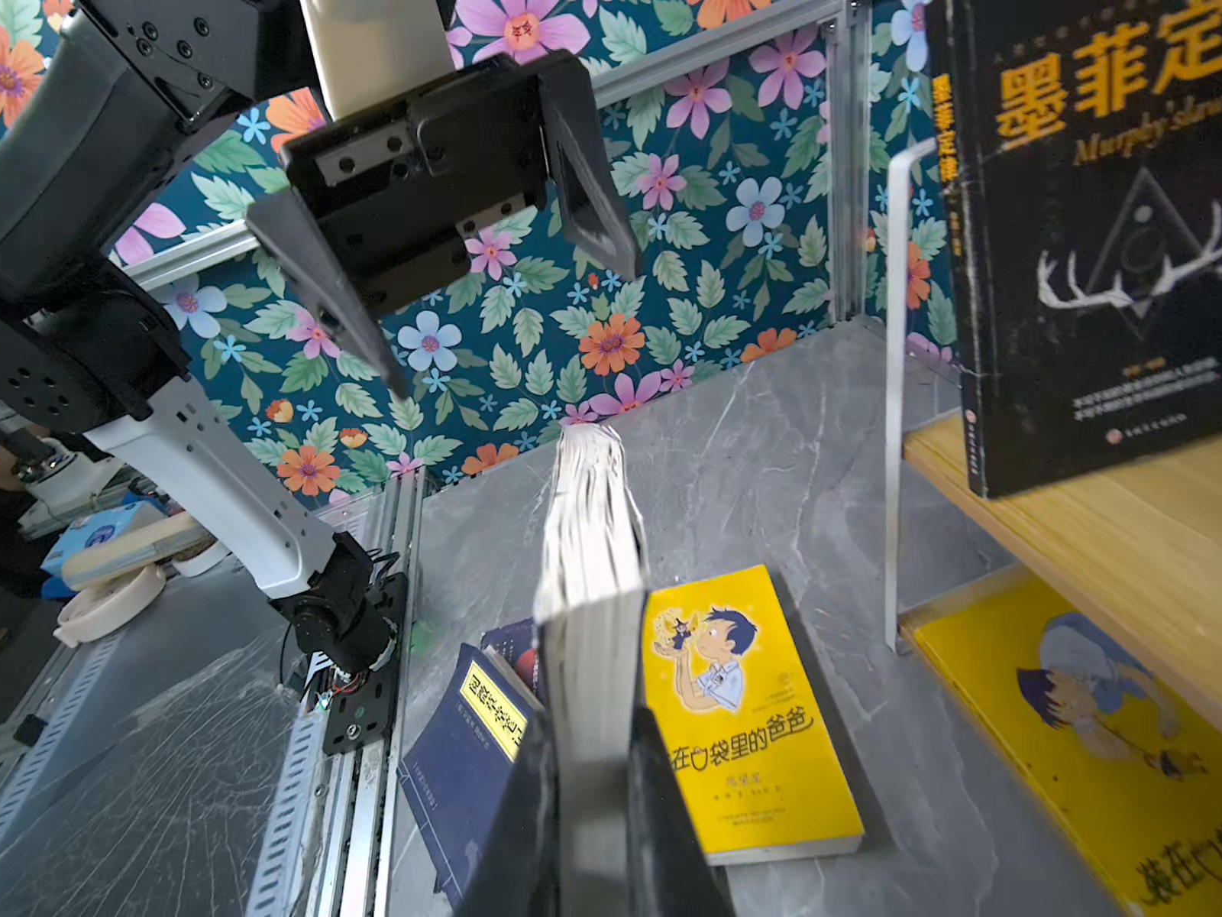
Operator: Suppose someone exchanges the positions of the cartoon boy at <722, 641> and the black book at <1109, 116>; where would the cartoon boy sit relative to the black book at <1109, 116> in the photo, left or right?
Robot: right
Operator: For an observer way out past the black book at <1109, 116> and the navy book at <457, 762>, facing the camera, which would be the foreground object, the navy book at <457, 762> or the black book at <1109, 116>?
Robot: the navy book
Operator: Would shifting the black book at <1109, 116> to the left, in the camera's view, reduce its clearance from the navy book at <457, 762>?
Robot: yes
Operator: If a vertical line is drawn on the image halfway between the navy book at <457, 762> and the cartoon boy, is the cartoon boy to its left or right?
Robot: right
